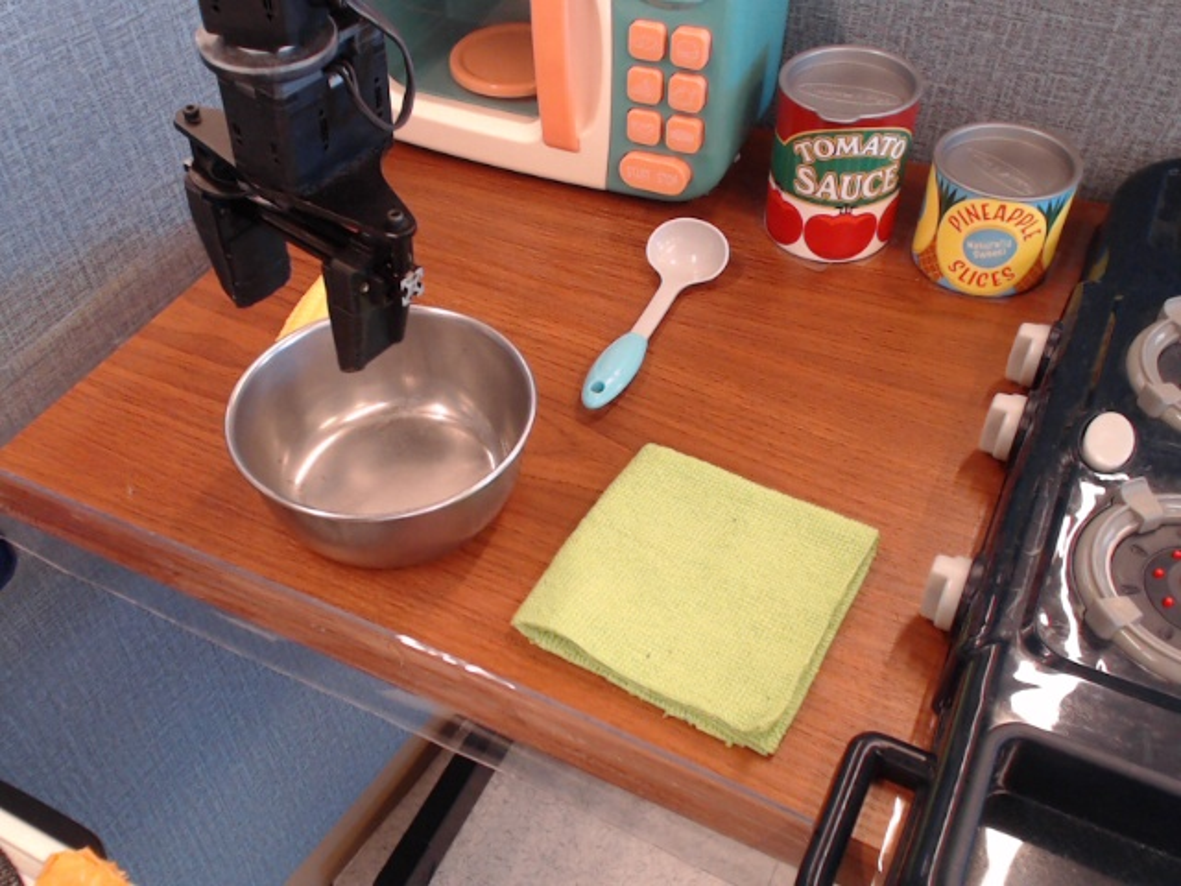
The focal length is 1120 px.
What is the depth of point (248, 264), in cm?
40.4
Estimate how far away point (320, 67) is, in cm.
32.2
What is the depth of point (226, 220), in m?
0.384
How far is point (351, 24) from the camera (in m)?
0.338
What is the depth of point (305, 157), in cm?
34.3
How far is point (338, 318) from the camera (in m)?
0.367
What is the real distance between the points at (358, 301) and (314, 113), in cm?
5.8
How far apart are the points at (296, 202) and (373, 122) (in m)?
0.038
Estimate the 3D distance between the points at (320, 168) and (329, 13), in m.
0.050
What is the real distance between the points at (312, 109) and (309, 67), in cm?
1.9
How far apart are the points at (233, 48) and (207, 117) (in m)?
0.063
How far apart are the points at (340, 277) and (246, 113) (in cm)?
5.5
